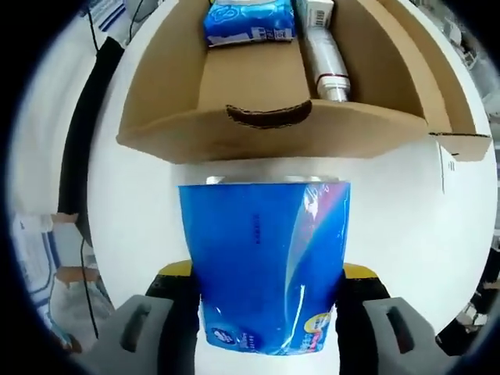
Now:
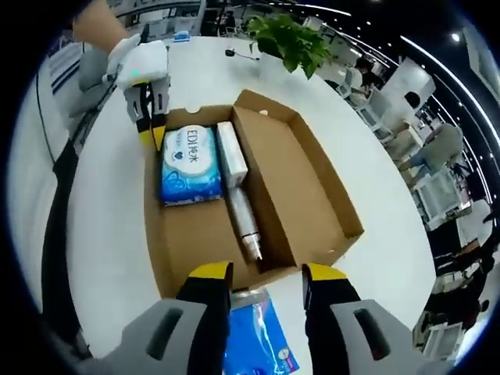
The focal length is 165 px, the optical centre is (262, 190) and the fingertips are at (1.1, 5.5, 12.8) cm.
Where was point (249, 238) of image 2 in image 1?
[329, 80]
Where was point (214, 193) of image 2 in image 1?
[282, 25]
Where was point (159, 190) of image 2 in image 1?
[202, 22]
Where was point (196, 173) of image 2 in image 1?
[258, 2]
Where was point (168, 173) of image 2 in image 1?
[218, 8]
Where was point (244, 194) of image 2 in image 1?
[328, 34]
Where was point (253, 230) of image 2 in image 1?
[338, 72]
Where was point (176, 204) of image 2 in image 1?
[225, 42]
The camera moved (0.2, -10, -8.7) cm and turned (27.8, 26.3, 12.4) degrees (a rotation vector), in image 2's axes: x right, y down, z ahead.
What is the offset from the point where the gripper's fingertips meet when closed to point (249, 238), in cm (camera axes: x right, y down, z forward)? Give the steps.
Same point in image 1: (329, 80)
Lens distortion: too large to triangulate
Depth by eye ~ 22.8 cm
Right of the camera ~ -2.0 cm
Down from the camera ~ 6.8 cm
Offset = (right, down, depth) - fingertips = (-2.0, 6.8, 22.8) - (1.1, 5.5, 12.8) = (-3.1, 1.3, 10.0) cm
Is that point where the fingertips would close? no
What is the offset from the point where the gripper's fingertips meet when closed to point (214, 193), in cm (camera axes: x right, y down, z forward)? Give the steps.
Same point in image 1: (282, 25)
Lens distortion: too large to triangulate
Depth by eye ~ 24.3 cm
Right of the camera ~ -7.3 cm
Down from the camera ~ 0.4 cm
Offset = (right, down, depth) - fingertips = (-7.3, 0.4, 24.3) - (1.1, 5.5, 12.8) = (-8.4, -5.1, 11.5) cm
Is that point where the fingertips would close? no
